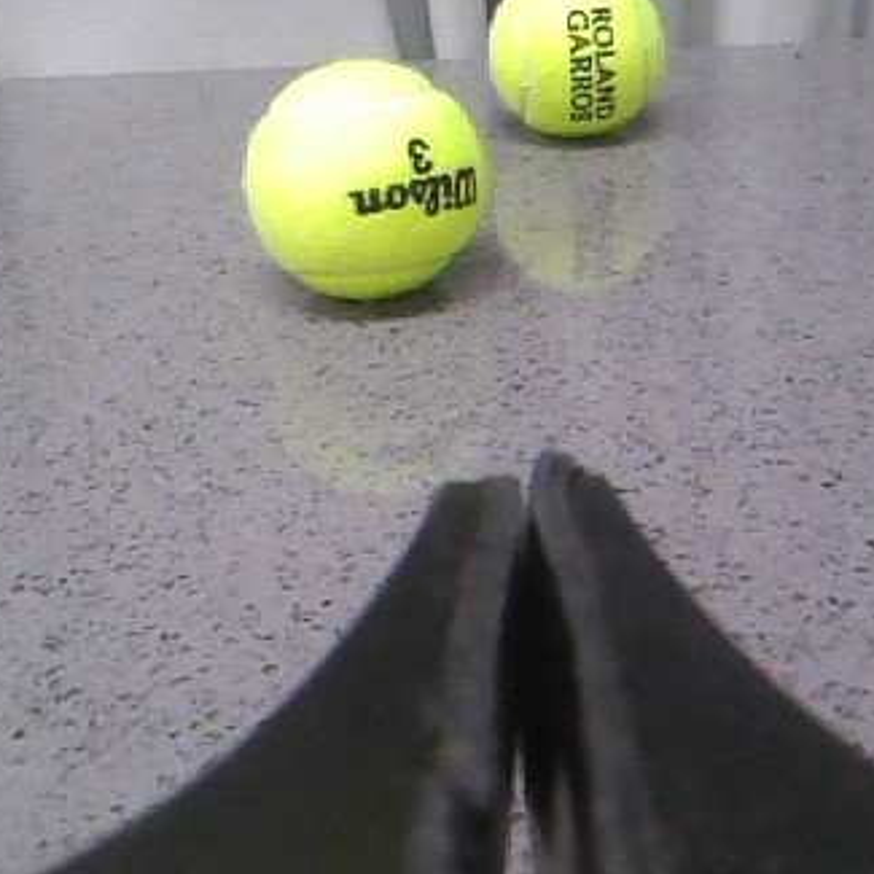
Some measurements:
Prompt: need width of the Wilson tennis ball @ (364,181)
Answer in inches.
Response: 2.7 in

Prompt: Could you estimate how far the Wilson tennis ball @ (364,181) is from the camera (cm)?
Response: 34.6 cm

